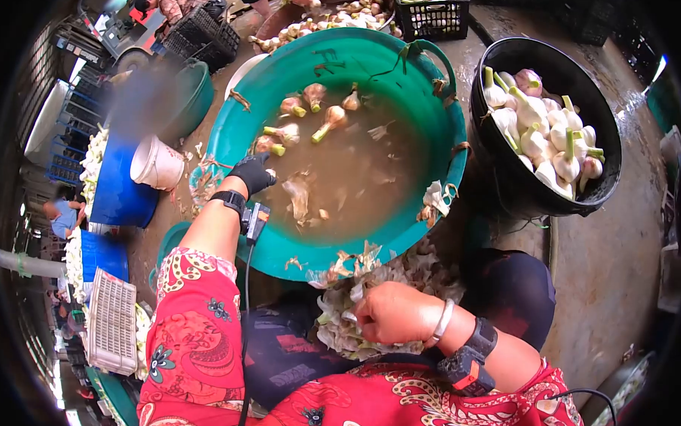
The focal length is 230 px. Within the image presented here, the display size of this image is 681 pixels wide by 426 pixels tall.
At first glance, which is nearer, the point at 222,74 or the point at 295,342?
the point at 295,342

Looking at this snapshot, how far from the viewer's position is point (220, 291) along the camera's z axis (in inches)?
8.39

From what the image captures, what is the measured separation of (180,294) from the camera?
0.166m

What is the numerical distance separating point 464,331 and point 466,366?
49mm

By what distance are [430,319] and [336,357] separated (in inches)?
11.88

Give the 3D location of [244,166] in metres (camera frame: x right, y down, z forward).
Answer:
(-0.176, -0.084, 0.391)

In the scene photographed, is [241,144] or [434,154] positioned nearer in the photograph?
[434,154]

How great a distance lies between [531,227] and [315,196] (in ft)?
2.184

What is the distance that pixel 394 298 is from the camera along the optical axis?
9.13 inches

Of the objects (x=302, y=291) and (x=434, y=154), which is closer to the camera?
(x=434, y=154)

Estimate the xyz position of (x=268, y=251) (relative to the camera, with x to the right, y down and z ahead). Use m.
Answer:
(-0.154, 0.084, 0.475)

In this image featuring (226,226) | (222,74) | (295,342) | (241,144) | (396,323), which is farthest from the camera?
(222,74)

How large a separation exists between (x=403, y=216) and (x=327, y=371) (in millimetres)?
337

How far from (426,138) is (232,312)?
42.8cm

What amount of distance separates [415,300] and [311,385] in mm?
149

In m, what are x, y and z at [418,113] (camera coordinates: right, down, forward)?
(0.158, -0.200, 0.415)

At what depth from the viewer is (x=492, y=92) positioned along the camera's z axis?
327mm

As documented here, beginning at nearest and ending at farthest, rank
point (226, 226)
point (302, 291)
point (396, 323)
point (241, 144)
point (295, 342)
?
point (396, 323)
point (226, 226)
point (295, 342)
point (241, 144)
point (302, 291)

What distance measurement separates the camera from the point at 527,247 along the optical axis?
541 mm

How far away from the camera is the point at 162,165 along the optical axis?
34.39 inches

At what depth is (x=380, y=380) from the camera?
0.219 metres

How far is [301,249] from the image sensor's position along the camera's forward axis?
0.456 metres

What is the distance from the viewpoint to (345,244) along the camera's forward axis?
17.14 inches
